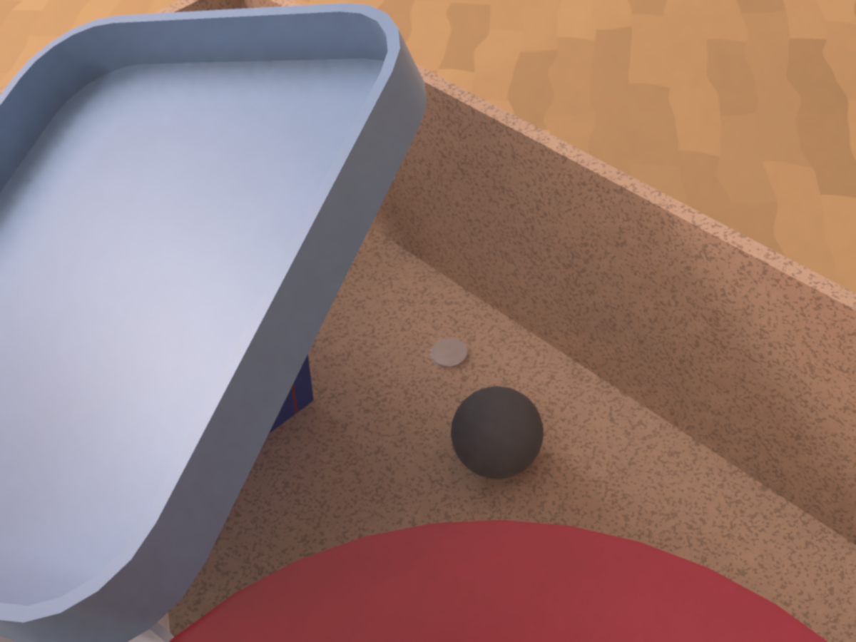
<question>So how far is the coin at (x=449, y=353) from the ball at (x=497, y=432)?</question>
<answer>Around 0.085m.</answer>
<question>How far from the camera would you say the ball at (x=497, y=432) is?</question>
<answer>Around 0.458m.</answer>
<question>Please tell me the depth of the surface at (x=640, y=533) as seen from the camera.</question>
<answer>Around 0.461m.</answer>
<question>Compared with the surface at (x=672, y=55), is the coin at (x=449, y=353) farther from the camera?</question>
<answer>No.</answer>
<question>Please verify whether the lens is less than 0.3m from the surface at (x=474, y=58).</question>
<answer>No.</answer>
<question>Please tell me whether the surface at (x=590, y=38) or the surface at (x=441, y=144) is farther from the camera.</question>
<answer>The surface at (x=590, y=38).</answer>
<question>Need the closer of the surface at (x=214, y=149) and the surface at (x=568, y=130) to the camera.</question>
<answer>The surface at (x=214, y=149).</answer>
